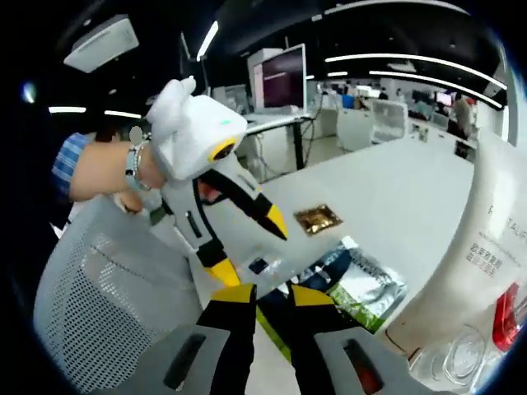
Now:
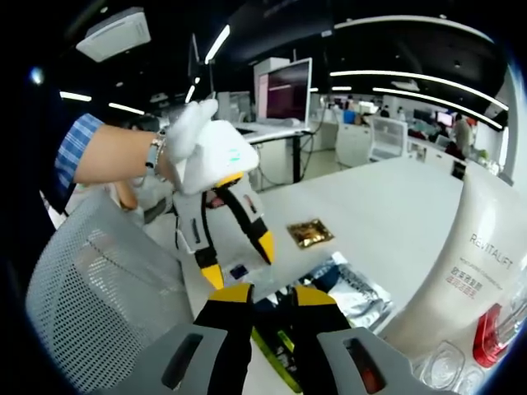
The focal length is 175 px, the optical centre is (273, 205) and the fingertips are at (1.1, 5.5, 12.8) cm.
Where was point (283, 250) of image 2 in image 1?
[292, 238]
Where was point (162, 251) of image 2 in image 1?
[170, 250]
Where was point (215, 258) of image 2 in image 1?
[222, 251]
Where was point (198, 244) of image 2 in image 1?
[200, 239]
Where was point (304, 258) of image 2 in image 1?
[313, 245]
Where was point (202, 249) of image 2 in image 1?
[206, 244]
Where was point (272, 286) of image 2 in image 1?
[283, 275]
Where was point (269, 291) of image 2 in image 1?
[280, 281]
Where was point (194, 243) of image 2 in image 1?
[195, 238]
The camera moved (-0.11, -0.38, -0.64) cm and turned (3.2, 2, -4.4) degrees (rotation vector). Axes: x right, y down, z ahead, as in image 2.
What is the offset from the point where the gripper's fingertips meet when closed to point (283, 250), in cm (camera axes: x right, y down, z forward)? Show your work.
Match in image 1: (292, 238)
Lens distortion: small
With the camera's turn undone = (292, 238) rotated by (-3.2, -2, 4.4) degrees = (283, 249)
Shift in y = 249 - 250 = -1 px, too small to triangulate
Depth by eye ≈ 26.1 cm
Right of the camera ≈ 1.5 cm
Down from the camera ≈ 6.9 cm
From the fingertips = (right, down, depth) - fingertips = (1.5, 6.9, 26.1) - (1.1, 5.5, 12.8) = (0.4, 1.4, 13.3) cm
Between the fingers? no
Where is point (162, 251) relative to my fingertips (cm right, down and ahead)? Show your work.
Match in image 1: (170, 250)
Lens distortion: too large to triangulate
Depth by eye ≈ 22.9 cm
Right of the camera ≈ -17.6 cm
Down from the camera ≈ 7.2 cm
From the fingertips = (right, down, depth) - fingertips = (-17.6, 7.2, 22.9) - (1.1, 5.5, 12.8) = (-18.7, 1.7, 10.1) cm
Between the fingers? no
